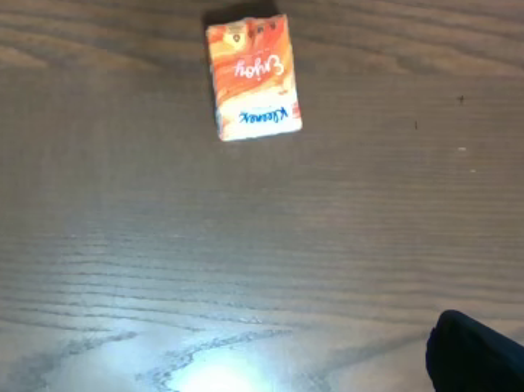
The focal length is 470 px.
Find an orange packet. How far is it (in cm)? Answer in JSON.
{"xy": [249, 41], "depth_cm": 29.4}
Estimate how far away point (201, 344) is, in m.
0.33
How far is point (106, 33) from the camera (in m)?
0.32
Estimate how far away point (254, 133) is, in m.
0.29
